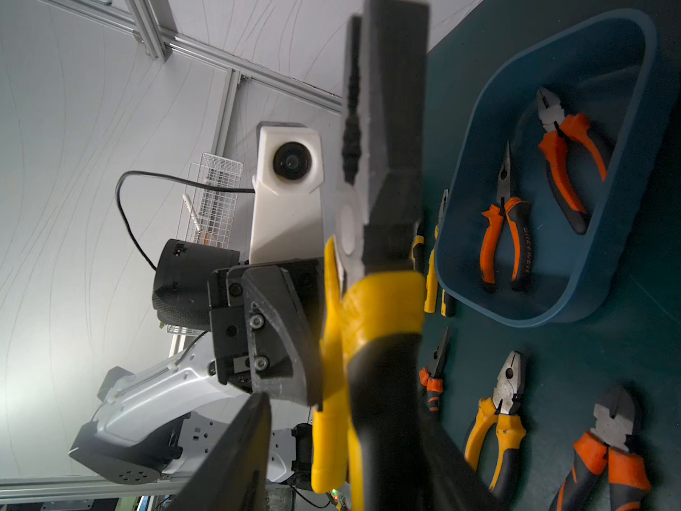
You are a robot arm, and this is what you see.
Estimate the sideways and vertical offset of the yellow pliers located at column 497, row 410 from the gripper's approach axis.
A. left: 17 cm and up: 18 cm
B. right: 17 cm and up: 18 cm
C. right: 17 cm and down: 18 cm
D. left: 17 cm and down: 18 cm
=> C. right: 17 cm and down: 18 cm
